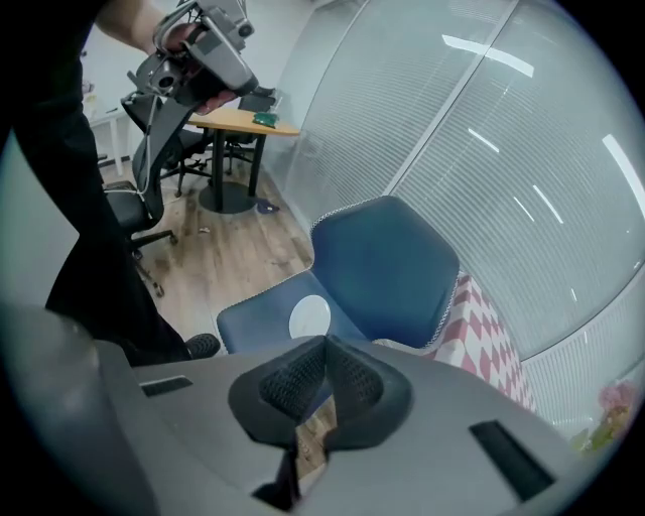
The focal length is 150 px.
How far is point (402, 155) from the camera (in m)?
0.655
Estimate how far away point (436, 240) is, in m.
0.356
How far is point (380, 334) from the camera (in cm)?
48.3
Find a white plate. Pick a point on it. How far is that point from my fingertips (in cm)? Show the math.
Where the fingertips would meet: at (315, 333), depth ≈ 10.7 cm
White plate: at (309, 315), depth ≈ 49.7 cm
Forward = object depth − fingertip depth = 49.7 − 10.7 = 39.0 cm
Right of the fingertips ≈ -4.5 cm
Down from the fingertips ≈ 13.0 cm
Distance = √(forward² + right² + down²) = √(39.0² + (-4.5)² + 13.0²) = 41.4 cm
